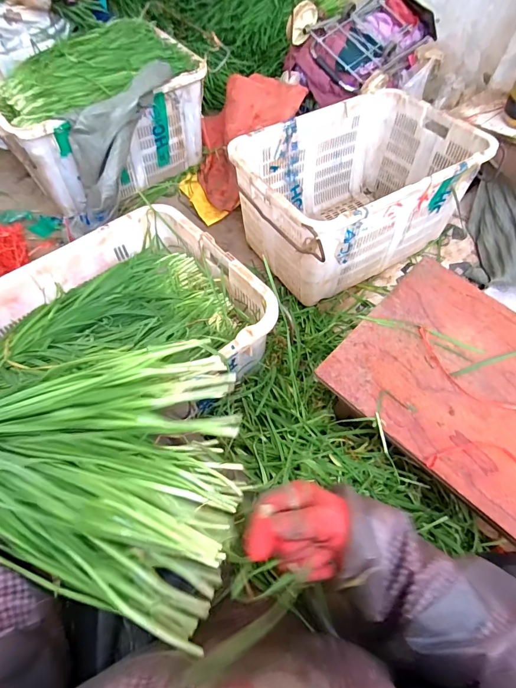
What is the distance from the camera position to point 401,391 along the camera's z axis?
630 mm

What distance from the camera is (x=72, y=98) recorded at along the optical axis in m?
1.091

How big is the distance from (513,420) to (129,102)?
1.247m

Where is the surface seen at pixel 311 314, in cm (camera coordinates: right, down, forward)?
(16.8, -9.2, 115.7)

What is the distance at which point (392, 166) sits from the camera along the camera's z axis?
1449 mm

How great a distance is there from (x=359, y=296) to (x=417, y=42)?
4.142ft

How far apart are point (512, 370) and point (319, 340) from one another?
1.590 ft

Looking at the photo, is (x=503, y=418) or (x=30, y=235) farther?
(x=30, y=235)

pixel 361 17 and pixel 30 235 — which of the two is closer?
pixel 30 235

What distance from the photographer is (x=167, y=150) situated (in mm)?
1397

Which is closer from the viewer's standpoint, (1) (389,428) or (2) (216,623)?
(2) (216,623)

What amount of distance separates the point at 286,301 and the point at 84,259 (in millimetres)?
619

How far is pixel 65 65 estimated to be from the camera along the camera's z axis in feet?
3.720

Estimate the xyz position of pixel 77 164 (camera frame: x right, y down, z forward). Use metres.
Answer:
(-0.573, -0.569, 1.164)

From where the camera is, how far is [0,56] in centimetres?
126.0

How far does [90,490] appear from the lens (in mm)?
304

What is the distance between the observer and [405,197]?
98.5 cm

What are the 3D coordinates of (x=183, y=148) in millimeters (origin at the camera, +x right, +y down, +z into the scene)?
(-294, -773, 1457)

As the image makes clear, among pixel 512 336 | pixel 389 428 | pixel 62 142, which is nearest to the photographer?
pixel 389 428

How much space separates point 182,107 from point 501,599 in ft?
5.056

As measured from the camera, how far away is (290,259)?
1087 mm

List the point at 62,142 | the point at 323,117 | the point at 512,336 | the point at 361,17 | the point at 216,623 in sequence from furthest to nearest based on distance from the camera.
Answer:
the point at 361,17 > the point at 323,117 > the point at 62,142 > the point at 512,336 > the point at 216,623

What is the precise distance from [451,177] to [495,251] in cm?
38.7
